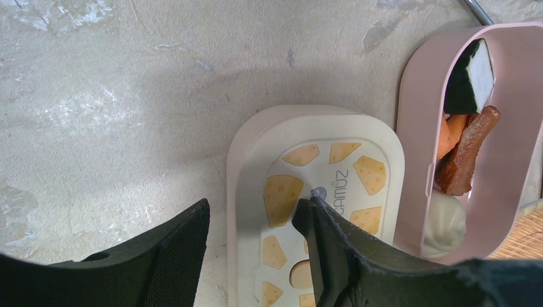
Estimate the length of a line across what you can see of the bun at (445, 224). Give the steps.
Physical size ≈ 4.9 cm
Edge pixels: (440, 256), (451, 196)
Size in the image = √((451 − 440)² + (256 − 196)²) = 61 px
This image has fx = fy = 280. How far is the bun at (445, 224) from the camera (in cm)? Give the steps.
Depth = focal length × physical size ÷ size in the image = 280 × 4.9 ÷ 61 = 22.5 cm
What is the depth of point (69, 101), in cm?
14.3
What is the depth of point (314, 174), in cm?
14.2
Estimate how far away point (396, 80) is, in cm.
19.9
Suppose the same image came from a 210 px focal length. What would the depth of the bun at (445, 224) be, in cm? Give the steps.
Depth = focal length × physical size ÷ size in the image = 210 × 4.9 ÷ 61 = 16.9 cm
